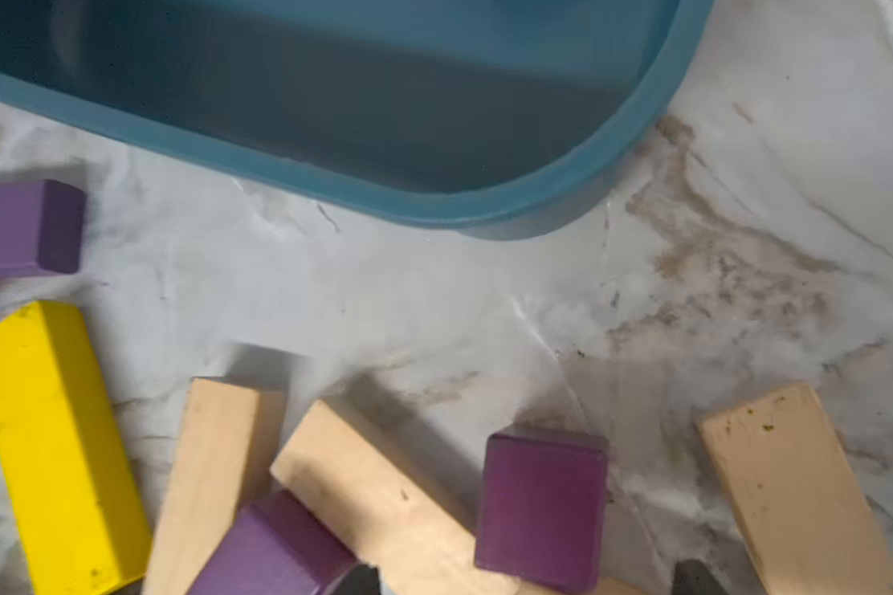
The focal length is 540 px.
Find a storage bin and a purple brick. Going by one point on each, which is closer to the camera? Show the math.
Storage bin: at (540, 95), depth ≈ 17.0 cm
Purple brick: at (540, 510), depth ≈ 12.8 cm
Comparison: 12.8 < 17.0
Closer to the camera: purple brick
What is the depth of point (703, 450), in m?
0.15
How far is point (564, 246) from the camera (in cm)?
16.5
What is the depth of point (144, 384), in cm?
18.1
